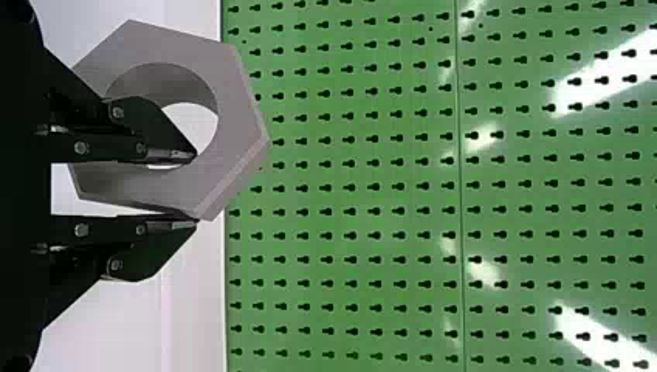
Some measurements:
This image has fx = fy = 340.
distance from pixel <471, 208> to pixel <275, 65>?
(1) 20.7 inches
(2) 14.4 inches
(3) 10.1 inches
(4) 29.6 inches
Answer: (1) 20.7 inches
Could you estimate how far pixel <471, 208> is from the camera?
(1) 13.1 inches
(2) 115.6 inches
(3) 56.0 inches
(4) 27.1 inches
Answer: (4) 27.1 inches
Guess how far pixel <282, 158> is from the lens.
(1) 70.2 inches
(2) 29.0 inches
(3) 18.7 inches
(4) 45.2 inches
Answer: (2) 29.0 inches
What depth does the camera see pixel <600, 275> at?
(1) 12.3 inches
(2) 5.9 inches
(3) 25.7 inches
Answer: (3) 25.7 inches
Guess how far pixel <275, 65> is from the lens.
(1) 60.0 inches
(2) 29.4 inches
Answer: (2) 29.4 inches
